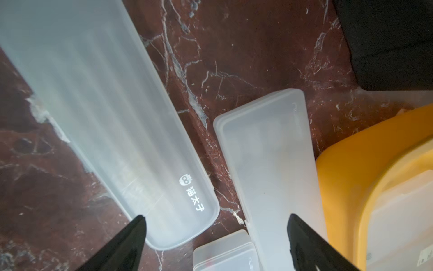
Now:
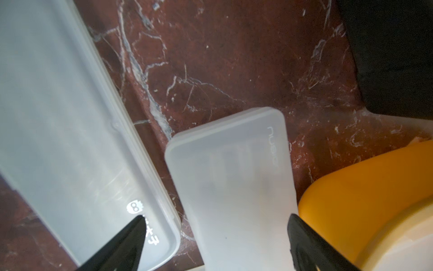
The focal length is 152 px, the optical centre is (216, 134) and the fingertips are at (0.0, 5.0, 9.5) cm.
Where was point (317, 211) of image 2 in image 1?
[331, 172]
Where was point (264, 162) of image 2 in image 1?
[290, 132]
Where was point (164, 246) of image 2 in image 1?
[207, 213]
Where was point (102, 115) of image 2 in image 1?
[154, 106]
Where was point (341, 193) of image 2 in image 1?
[346, 155]
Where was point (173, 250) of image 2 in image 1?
[214, 216]
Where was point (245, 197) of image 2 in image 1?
[277, 163]
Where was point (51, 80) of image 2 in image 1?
[114, 79]
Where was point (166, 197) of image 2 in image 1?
[205, 173]
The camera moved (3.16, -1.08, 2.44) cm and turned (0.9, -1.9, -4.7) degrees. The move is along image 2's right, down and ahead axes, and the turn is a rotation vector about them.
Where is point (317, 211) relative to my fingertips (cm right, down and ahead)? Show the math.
Match in image 1: (331, 172)
Lens distortion: small
Corrected for the turn = (331, 172) rotated by (-0.9, 1.9, 4.7) degrees = (336, 185)
Disparity in y = 185 − 211 = -26 px
Pixels from centre = 185 − 134 = 51 px
Depth = (focal length × move down − pixels from centre × move ahead) / disparity = (152 × (-1.08) − 51 × 2.44) / (-26) = (-164.16 − 124.44) / (-26) = -288.6 / (-26) = 11.1 cm
Right of the camera ≈ 7.5 cm
Down from the camera ≈ 5.3 cm
Offset = (right, down, depth) − fingertips = (7.5, 5.3, 11.1) − (0.0, 5.0, 9.5) = (7.5, 0.3, 1.6) cm
Would closing now pinch that exact spot? no
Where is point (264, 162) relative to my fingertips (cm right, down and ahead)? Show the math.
Match in image 1: (290, 132)
Lens distortion: small
Corrected for the turn = (290, 132) rotated by (-0.9, 1.9, 4.7) degrees = (296, 141)
Disparity in x = 296 − 264 = 32 px
Pixels from centre = 296 − 216 = 80 px
Depth = (focal length × move right − pixels from centre × move ahead) / disparity = (152 × 3.16 − 80 × 2.44) / 32 = (480.32 − 195.2) / 32 = 285.12 / 32 = 8.9 cm
Right of the camera ≈ 2.9 cm
Down from the camera ≈ 1.5 cm
Offset = (right, down, depth) − fingertips = (2.9, 1.5, 8.9) − (0.0, 5.0, 9.5) = (2.9, -3.5, -0.6) cm
Would closing now pinch that exact spot? no
